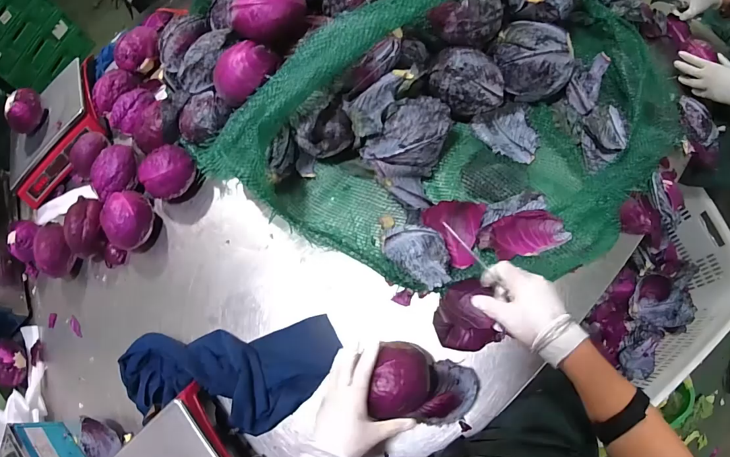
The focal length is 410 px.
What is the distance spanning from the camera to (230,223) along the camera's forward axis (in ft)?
2.146

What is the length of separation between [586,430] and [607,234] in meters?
0.291

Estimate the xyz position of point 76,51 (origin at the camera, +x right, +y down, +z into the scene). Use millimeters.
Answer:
(-2016, -1266, 2101)

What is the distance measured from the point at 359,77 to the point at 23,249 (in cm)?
81.5

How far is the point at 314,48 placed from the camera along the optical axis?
0.501 meters

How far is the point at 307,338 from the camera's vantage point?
57.4cm

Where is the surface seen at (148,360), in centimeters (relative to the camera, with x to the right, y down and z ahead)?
(-37.0, 21.7, 59.0)

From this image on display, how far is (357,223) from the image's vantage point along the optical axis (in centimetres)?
60.9

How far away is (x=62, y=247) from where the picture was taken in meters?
0.657

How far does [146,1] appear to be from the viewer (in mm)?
931

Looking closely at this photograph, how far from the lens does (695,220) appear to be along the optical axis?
779 millimetres

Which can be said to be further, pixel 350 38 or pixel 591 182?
pixel 591 182

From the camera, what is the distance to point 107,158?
0.638m

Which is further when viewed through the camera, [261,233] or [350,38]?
[261,233]

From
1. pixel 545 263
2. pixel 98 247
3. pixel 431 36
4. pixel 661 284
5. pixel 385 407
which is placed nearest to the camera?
pixel 385 407

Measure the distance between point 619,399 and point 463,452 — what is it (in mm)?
228

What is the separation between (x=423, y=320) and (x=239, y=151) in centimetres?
35.0

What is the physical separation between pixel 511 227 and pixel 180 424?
53.9 centimetres

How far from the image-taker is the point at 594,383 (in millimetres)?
335

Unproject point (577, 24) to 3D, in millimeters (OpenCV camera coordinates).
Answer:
(418, -417, 657)

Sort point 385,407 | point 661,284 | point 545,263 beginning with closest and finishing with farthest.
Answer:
point 385,407 < point 545,263 < point 661,284

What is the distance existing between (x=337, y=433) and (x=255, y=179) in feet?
1.115

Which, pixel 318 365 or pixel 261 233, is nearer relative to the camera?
pixel 318 365
